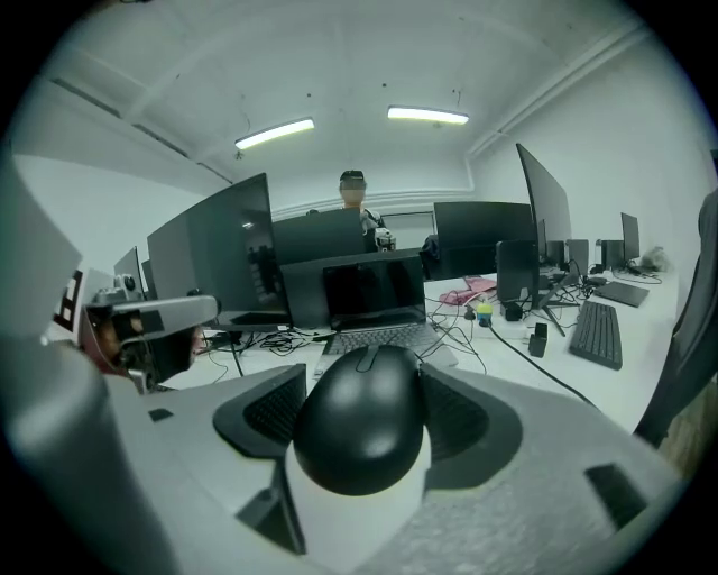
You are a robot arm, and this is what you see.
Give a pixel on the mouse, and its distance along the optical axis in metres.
362,432, 0.059 meters
